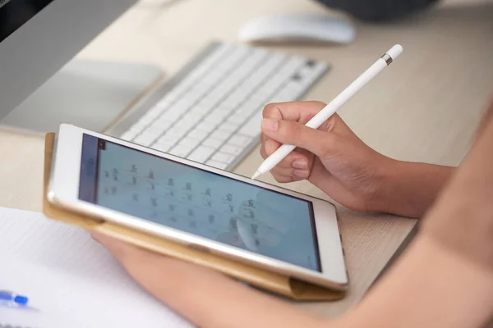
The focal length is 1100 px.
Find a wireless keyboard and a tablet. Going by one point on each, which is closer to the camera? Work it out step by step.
Wireless keyboard: pixel (219, 103), depth ~ 100.9 cm
Tablet: pixel (198, 206), depth ~ 79.0 cm
Comparison: 79.0 < 100.9
Closer: tablet
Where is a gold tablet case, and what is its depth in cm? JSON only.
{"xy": [183, 251], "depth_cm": 75.6}
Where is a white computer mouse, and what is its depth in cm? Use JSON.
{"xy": [298, 29], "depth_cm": 113.6}
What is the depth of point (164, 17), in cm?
119.5
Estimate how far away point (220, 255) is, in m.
0.759
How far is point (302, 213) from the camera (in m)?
0.829
